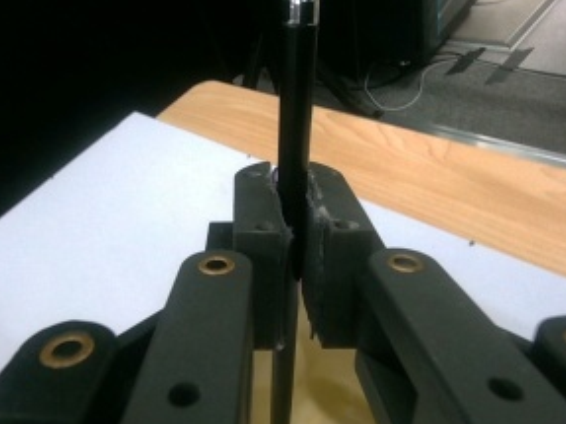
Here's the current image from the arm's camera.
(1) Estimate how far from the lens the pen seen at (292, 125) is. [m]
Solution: Maybe 0.093 metres.
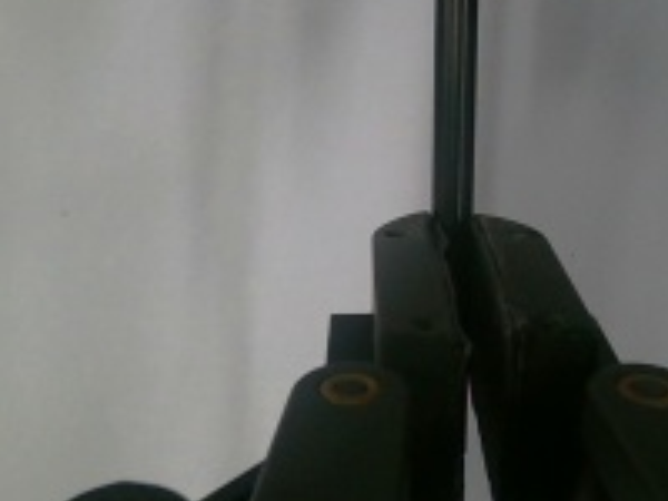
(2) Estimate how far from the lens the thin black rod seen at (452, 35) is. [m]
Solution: Maybe 0.097 metres.
